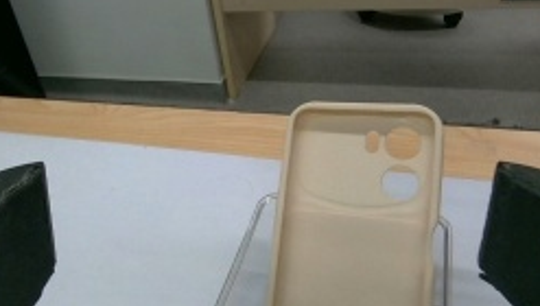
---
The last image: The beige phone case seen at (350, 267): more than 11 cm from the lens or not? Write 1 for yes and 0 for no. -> 1
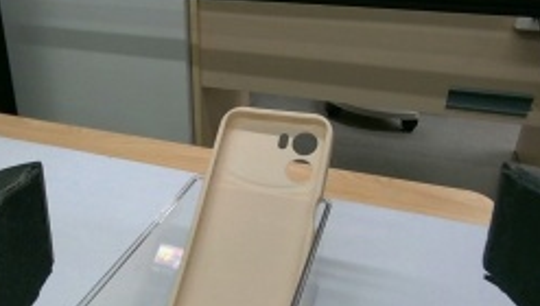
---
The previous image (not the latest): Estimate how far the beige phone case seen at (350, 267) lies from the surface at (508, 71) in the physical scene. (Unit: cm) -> approx. 161.8 cm
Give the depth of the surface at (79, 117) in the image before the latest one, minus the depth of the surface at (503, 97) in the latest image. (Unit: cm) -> -83.7 cm
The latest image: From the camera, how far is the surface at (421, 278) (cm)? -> approx. 36.0 cm
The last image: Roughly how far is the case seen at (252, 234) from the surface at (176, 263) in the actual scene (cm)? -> approx. 8.7 cm
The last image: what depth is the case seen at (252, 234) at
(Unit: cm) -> approx. 31.0 cm
